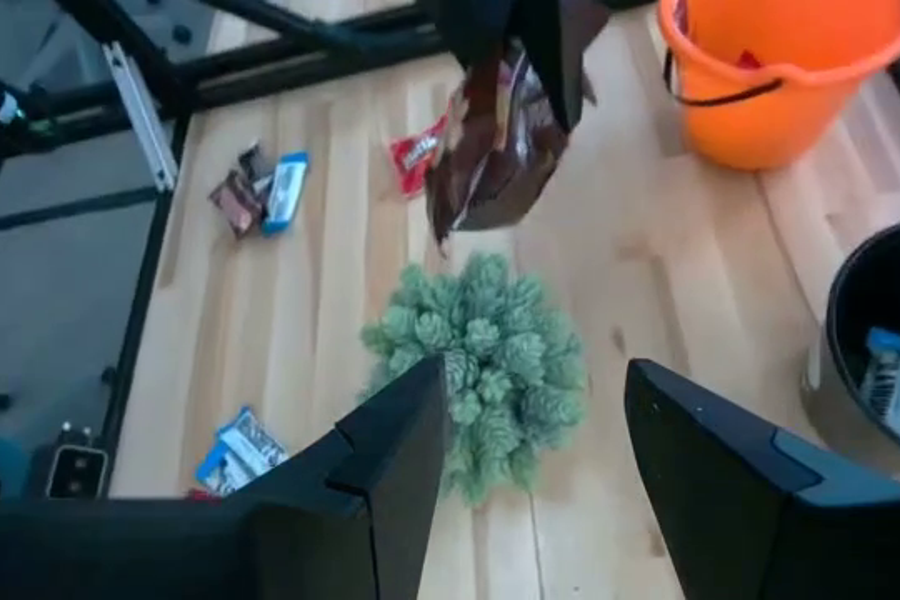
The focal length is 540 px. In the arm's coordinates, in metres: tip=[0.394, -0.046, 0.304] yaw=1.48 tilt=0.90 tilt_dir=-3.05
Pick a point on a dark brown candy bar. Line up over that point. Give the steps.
Dark brown candy bar: pixel (504, 144)
Going straight down, the gripper lands at: (616, 540)
Error right in the picture: about -0.003 m
Error up in the picture: about 0.040 m
Picture right, in the arm's axes = (cos(yaw), sin(yaw)) = (cos(1.48), sin(1.48)) = (0.091, 0.996)
Picture up, in the arm's axes = (-sin(yaw), cos(yaw)) = (-0.996, 0.091)
Move = error right * picture right + error up * picture up = -0.003 * (0.091, 0.996) + 0.040 * (-0.996, 0.091) = (-0.040, 0.001) m
New position = tip + move = (0.394, -0.046) + (-0.040, 0.001) = (0.354, -0.045) m
Length of the move = sqrt((-0.040)^2 + 0.001^2) = 0.040 m
Already lined up (within 0.02 m)? 0.040 >= 0.02, so no
